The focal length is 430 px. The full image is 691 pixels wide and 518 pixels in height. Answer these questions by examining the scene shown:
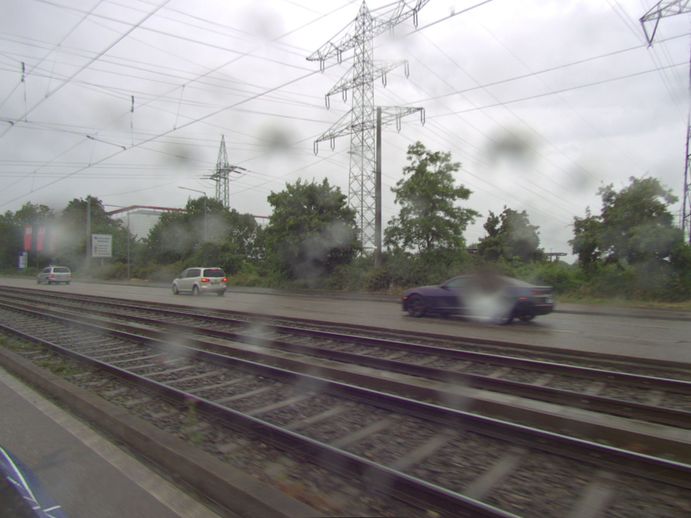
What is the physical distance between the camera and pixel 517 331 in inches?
421

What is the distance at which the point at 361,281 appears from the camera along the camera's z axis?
27.5 metres

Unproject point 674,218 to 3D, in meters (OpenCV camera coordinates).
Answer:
(14.07, -1.69, 18.03)

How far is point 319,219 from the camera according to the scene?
29744mm

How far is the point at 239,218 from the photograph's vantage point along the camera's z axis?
2300 inches

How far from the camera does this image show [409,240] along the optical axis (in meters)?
29.4

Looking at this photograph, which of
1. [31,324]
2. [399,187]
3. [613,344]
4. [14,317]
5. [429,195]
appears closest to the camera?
[613,344]

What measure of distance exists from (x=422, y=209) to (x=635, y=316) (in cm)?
1326

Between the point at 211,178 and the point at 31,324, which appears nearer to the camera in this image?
the point at 31,324

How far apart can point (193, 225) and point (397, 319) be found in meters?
47.3

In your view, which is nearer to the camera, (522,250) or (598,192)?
(598,192)

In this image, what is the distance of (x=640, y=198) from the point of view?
18362 mm

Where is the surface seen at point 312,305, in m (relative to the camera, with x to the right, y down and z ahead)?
(-1.50, 2.09, 19.90)

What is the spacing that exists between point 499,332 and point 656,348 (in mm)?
3190

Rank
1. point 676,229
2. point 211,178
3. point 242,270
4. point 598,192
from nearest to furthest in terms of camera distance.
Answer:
point 676,229 → point 598,192 → point 242,270 → point 211,178

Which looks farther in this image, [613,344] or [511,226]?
[511,226]

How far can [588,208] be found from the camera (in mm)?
20312

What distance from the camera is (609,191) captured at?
65.1ft

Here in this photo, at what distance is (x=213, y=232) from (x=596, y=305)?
164 ft

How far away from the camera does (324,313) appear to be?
15663mm

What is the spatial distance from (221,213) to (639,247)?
47.0m

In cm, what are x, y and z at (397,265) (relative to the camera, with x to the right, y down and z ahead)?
(327, 42, 2720)

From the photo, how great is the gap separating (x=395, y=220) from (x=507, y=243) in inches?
478
